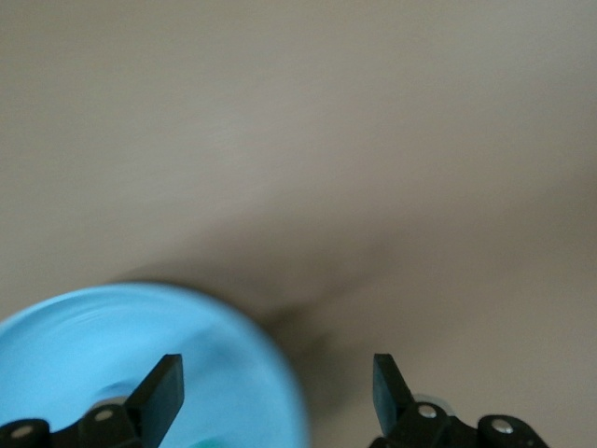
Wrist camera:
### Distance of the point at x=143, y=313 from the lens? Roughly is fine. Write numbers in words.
twenty-one centimetres

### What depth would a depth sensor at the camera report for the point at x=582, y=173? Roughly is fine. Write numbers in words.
twenty-five centimetres

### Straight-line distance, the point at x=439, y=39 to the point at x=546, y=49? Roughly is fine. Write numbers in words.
eight centimetres

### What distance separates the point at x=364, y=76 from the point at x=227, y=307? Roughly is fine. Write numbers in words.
seventeen centimetres

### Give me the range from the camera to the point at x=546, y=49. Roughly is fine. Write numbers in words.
twenty-four centimetres

